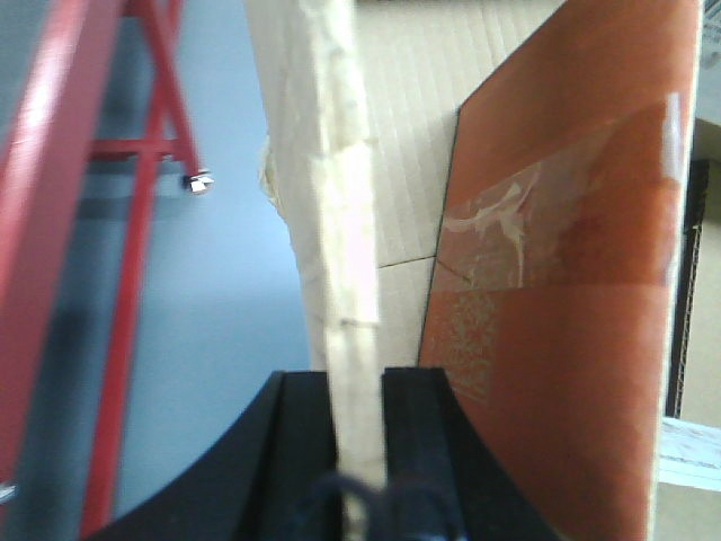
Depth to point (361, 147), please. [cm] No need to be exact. Close to 9 cm.
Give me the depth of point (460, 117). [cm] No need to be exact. The camera is 28 cm from point (460, 117).
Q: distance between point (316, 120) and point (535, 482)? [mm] About 139 mm, straight-line.
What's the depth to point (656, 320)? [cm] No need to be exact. 14 cm, roughly.
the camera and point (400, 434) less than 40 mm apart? no
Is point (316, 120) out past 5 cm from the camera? yes
